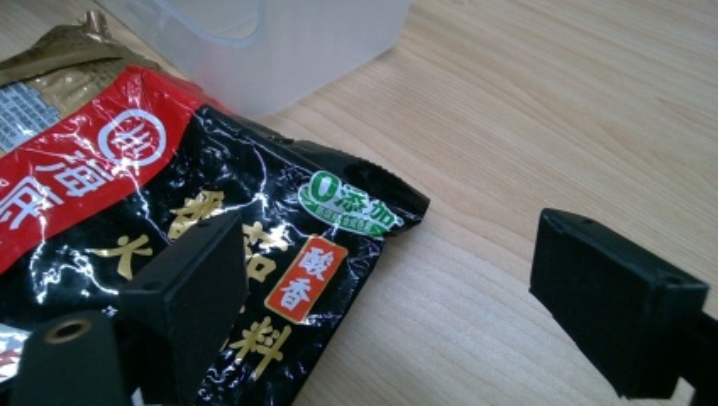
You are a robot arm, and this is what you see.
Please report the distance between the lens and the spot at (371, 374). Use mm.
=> ~136 mm.
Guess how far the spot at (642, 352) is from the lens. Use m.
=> ~0.065 m.
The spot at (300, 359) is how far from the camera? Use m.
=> ~0.113 m.
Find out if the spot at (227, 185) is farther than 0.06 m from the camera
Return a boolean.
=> True
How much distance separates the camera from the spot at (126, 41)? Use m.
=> ~0.225 m.
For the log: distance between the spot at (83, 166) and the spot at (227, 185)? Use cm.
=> ~5.5 cm.
